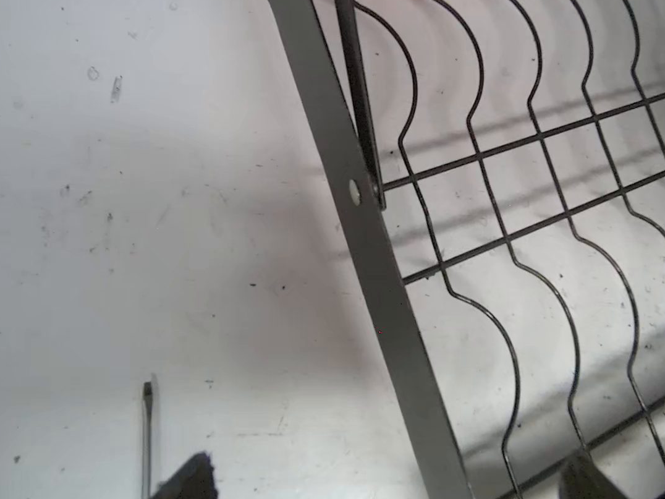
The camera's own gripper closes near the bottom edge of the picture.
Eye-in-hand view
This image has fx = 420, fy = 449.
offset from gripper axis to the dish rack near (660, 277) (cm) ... right: 14.7; down: 2.9
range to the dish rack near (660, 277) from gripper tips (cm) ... 19.3
